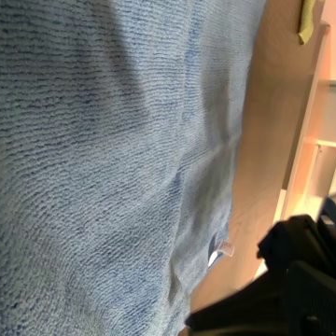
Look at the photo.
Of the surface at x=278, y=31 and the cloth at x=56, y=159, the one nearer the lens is the cloth at x=56, y=159.
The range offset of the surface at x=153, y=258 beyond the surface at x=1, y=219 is 10 cm.
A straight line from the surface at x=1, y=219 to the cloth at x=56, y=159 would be 3 cm long.
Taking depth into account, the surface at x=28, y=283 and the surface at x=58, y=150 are 5 cm apart.
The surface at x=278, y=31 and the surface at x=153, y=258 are 35 cm apart.
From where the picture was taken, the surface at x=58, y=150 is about 10 cm away.
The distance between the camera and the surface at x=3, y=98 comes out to 8 cm.
